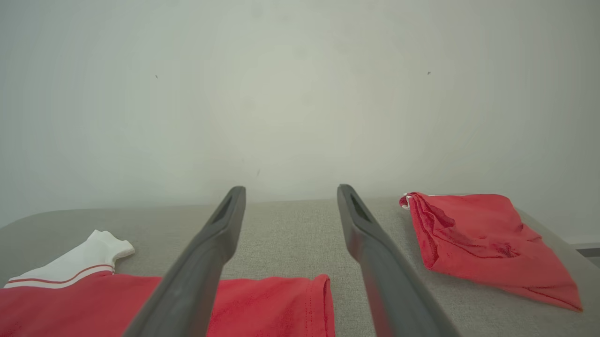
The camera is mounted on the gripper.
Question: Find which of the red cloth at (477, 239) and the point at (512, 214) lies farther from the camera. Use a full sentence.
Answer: Measured from the camera, the farther of the red cloth at (477, 239) and the point at (512, 214) is the point at (512, 214).

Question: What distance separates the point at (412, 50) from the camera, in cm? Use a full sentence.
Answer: The range from the camera to the point at (412, 50) is 44.1 cm.

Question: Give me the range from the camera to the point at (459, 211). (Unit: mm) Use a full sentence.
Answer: Relative to the camera, the point at (459, 211) sits at a depth of 286 mm.

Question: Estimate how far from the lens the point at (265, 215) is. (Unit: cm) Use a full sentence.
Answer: The camera sees the point at (265, 215) at a depth of 40.6 cm.

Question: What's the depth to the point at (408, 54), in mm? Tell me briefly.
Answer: The depth of the point at (408, 54) is 445 mm.

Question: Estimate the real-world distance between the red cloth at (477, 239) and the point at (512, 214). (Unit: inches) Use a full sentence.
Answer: The 3D distance between the red cloth at (477, 239) and the point at (512, 214) comes to 5.1 in.

